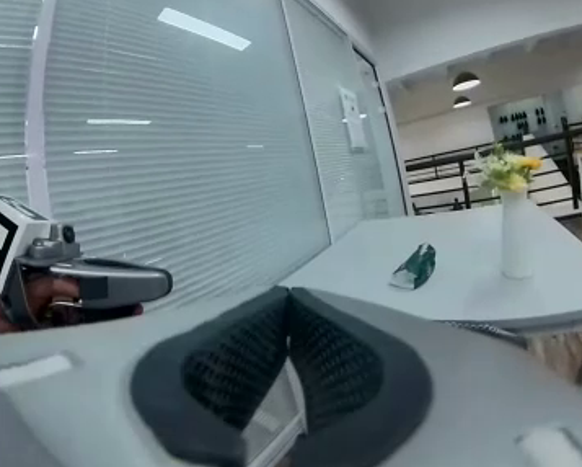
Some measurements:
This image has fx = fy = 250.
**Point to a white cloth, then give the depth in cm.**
white cloth not visible

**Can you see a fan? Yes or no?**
no

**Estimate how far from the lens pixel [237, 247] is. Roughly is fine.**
~85 cm

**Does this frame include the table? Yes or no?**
yes

